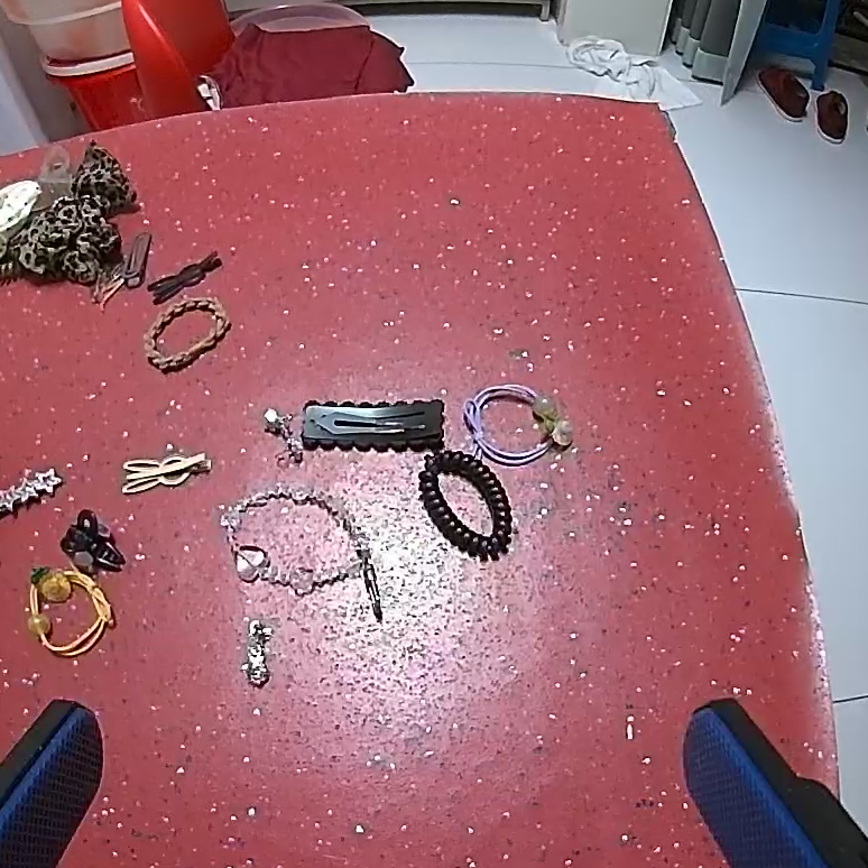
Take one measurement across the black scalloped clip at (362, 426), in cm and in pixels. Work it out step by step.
Actual size ≈ 8.1 cm
Edges: (300, 428), (443, 424)
Apparent size = √((443 − 300)² + (428 − 424)²) = 143 px
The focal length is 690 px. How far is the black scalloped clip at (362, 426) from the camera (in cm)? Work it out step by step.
Distance = focal length × actual size ÷ apparent size = 690 × 8.1 ÷ 143 = 39.1 cm
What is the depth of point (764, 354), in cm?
107.5
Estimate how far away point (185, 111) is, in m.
0.82
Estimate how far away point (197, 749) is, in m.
0.33
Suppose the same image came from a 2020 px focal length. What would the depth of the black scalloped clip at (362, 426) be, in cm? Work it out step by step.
Distance = focal length × actual size ÷ apparent size = 2020 × 8.1 ÷ 143 = 114.4 cm
